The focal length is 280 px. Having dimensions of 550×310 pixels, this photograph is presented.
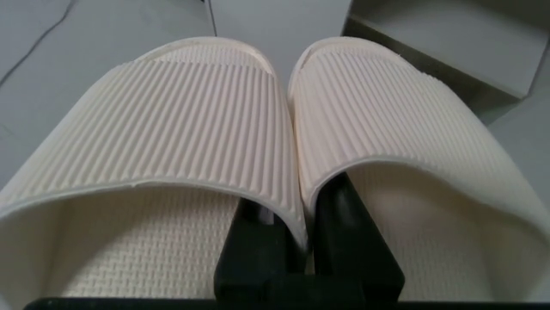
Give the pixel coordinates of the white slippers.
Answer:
(284, 129)

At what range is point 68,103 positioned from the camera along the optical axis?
784 mm
